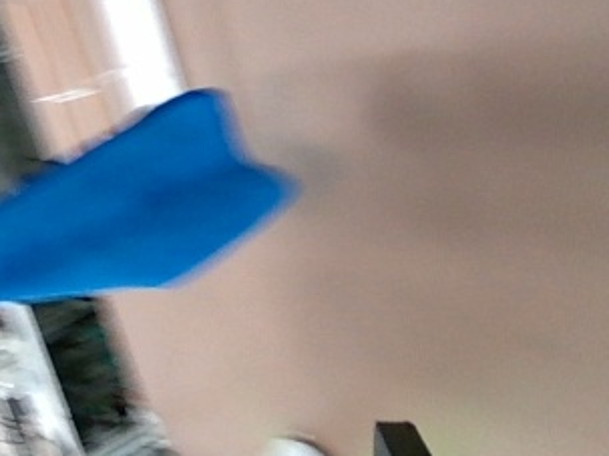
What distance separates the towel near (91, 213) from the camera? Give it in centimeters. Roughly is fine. ~54 centimeters
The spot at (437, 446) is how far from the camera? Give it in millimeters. ~772 millimeters
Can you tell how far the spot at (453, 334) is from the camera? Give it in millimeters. ~685 millimeters
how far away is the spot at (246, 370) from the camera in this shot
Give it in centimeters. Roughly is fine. ~107 centimeters
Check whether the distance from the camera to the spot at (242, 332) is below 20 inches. nope
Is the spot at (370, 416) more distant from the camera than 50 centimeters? yep
